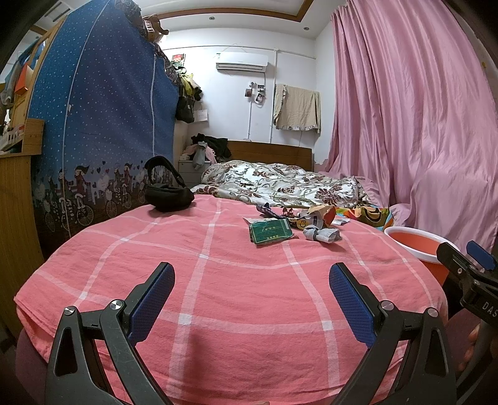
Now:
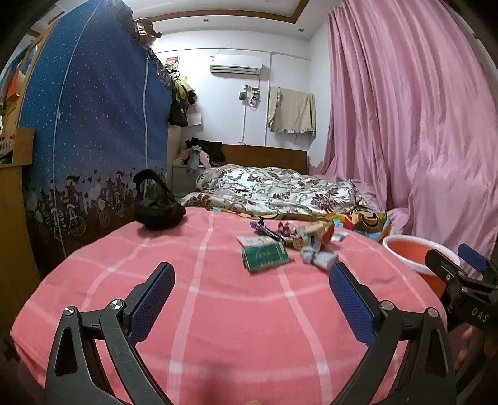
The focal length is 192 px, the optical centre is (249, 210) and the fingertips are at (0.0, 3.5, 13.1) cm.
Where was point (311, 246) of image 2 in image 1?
[314, 224]
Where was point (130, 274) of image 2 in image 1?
[143, 243]
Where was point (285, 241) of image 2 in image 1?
[289, 220]
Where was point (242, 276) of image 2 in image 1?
[249, 248]
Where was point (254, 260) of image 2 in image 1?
[260, 234]
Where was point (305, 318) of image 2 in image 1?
[309, 283]
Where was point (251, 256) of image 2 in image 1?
[258, 230]
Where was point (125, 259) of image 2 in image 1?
[137, 233]
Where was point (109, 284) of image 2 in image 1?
[123, 251]
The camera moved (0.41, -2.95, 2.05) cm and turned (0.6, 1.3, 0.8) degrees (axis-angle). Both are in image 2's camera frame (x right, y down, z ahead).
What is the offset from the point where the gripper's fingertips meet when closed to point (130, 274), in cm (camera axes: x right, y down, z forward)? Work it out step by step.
Same point in image 1: (143, 243)
Lens distortion: too large to triangulate
Estimated depth ≈ 17.9 cm
Right of the camera ≈ -13.7 cm
Down from the camera ≈ 7.4 cm
Offset = (right, down, depth) - fingertips = (-13.7, 7.4, 17.9) - (0.0, 3.5, 13.1) = (-13.7, 3.9, 4.8) cm
Is that point where the fingertips would close? no
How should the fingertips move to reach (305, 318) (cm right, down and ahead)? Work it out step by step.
Same point in image 1: (309, 283)
Lens distortion: too large to triangulate
Estimated depth ≈ 15.7 cm
Right of the camera ≈ 5.3 cm
Down from the camera ≈ 10.4 cm
Offset = (right, down, depth) - fingertips = (5.3, 10.4, 15.7) - (0.0, 3.5, 13.1) = (5.3, 6.9, 2.6) cm
Is that point where the fingertips would close? no
